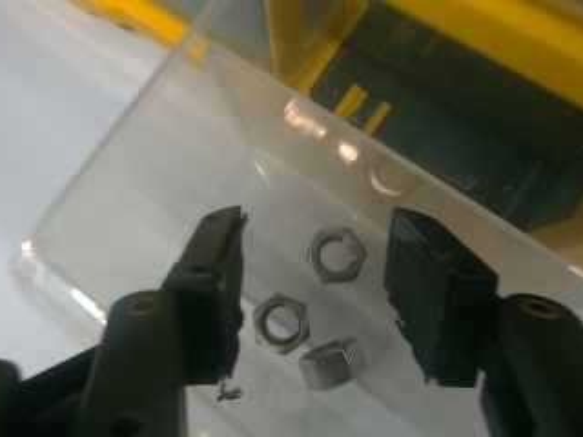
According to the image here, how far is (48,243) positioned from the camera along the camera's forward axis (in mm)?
93

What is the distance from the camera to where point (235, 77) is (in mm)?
111

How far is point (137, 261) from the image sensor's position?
184 millimetres

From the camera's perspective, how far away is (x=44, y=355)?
0.184m

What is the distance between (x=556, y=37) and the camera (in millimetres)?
79

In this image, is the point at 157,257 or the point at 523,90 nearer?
the point at 523,90

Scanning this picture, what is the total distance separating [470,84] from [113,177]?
0.152 meters

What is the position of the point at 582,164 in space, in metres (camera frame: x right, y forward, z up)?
(0.107, 0.149, 0.020)

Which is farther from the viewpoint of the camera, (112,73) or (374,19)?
(112,73)

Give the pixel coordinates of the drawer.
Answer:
(119, 208)

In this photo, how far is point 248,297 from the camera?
187mm

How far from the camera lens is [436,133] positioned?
0.181 metres

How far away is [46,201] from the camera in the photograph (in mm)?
202

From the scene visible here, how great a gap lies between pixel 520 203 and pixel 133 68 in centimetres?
20.5

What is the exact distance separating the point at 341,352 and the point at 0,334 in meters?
0.168

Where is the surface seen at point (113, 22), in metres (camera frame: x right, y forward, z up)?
(-0.100, 0.217, 0.110)

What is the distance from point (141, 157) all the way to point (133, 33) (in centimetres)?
15.5

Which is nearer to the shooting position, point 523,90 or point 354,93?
point 523,90
